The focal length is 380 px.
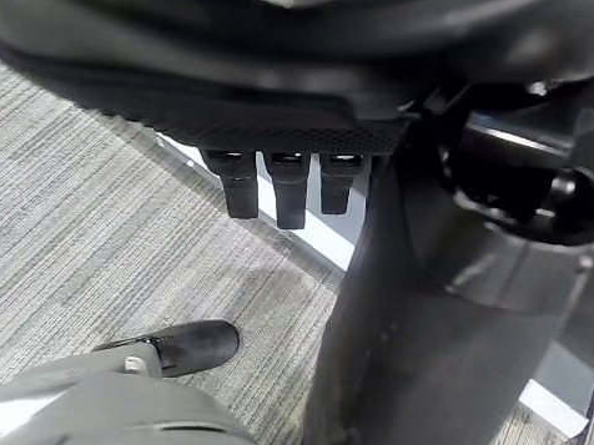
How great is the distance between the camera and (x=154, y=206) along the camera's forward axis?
2.072ft

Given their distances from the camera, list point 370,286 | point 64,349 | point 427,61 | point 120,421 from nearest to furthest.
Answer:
point 427,61 → point 370,286 → point 120,421 → point 64,349

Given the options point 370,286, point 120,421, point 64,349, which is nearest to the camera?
point 370,286

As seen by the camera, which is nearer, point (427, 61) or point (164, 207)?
point (427, 61)

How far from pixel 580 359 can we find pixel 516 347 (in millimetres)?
606

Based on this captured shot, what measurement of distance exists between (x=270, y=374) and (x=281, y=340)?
0.172 feet

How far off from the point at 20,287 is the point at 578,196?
0.689 meters

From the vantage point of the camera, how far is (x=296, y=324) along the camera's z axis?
24.37 inches

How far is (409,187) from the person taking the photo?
67 mm

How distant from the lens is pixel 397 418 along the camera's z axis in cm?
8.1

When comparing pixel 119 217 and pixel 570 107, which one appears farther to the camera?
pixel 119 217

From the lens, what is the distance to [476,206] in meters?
0.060

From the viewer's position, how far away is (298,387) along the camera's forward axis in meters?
0.598

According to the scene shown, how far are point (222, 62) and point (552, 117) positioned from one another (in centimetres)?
5.4

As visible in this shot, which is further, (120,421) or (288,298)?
(288,298)

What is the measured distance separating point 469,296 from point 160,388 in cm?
14.7

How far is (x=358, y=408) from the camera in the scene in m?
0.086

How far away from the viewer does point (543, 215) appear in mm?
62

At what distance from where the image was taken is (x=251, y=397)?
0.585 m

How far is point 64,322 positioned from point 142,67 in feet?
2.053

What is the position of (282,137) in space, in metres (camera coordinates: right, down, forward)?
(-0.003, -0.018, 0.083)

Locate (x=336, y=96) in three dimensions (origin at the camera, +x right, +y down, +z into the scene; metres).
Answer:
(0.007, -0.021, 0.062)

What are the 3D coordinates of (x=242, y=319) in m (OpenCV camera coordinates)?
(-0.085, 0.155, 0.609)
